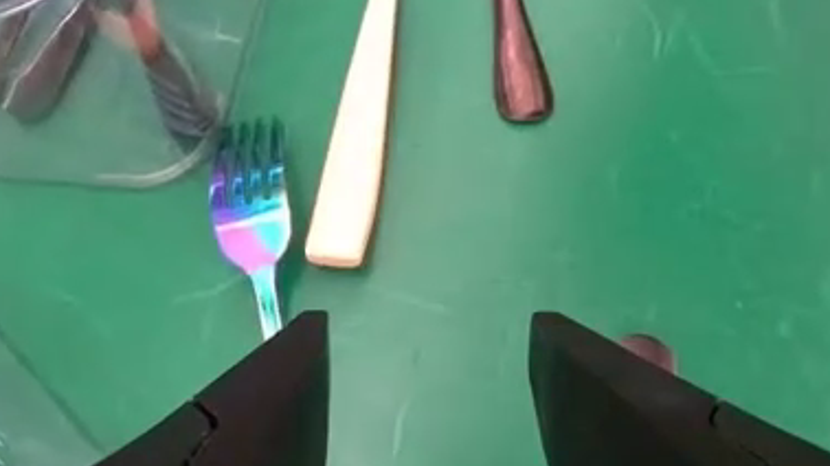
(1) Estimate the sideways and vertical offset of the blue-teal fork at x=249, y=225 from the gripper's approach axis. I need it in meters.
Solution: In the gripper's own frame, pointing the fingers straight at the blue-teal fork at x=249, y=225 calls for a shift of 0.047 meters left and 0.022 meters down.
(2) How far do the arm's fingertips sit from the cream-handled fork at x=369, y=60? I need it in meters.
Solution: That's about 0.161 meters.
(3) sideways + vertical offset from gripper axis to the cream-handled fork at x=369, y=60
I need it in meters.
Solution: It's 0.009 meters left and 0.022 meters up in the gripper's frame.
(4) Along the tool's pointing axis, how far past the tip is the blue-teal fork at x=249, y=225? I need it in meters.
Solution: 0.112 meters from the fingertips.
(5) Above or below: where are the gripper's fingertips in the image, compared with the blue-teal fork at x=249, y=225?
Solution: In the image, the gripper's fingertips are below the blue-teal fork at x=249, y=225.
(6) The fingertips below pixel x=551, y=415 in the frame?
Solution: No.
